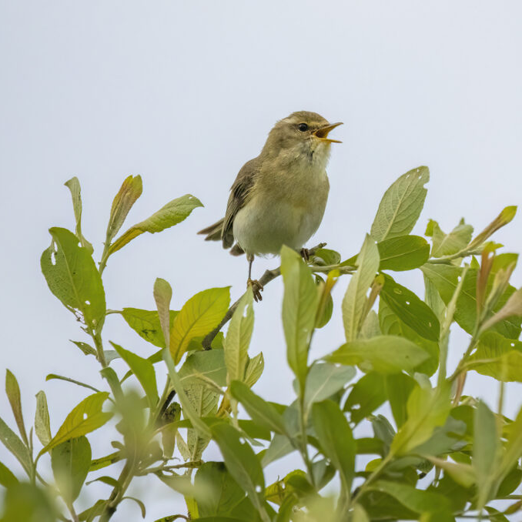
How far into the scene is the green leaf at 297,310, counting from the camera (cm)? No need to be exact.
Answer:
about 49 cm
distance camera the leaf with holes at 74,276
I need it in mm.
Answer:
about 558 mm
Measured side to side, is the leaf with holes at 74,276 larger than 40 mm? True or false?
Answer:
false
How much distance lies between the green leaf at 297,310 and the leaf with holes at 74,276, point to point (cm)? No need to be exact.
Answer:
about 13 cm
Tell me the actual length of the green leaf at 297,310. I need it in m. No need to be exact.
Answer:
about 0.06 m
